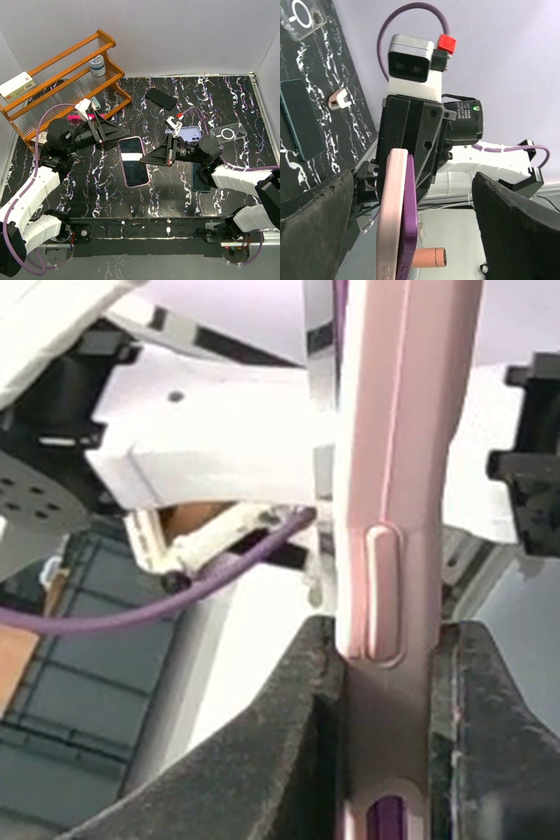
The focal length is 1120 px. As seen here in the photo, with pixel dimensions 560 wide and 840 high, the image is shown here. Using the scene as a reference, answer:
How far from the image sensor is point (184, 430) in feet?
1.637

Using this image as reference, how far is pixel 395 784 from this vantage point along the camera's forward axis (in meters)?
0.124

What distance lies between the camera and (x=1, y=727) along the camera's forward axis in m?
2.701

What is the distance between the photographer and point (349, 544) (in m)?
0.114

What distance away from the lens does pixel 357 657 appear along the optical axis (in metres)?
0.121

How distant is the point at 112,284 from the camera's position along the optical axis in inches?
16.04

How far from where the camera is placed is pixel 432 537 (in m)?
0.114

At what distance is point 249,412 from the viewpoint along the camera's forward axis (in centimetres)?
49.3

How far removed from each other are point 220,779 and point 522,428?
15.11 inches

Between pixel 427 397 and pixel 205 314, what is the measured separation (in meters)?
0.737

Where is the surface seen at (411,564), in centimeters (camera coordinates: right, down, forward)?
(1.4, 0.0, 11.5)

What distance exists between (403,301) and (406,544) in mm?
26

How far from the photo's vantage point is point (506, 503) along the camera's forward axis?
0.454 m

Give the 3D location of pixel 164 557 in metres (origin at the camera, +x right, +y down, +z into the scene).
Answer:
(-0.056, -0.002, 0.580)

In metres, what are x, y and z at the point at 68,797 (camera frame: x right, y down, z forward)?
(-0.469, 0.541, 2.695)

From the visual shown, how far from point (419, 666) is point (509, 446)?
13.58 inches
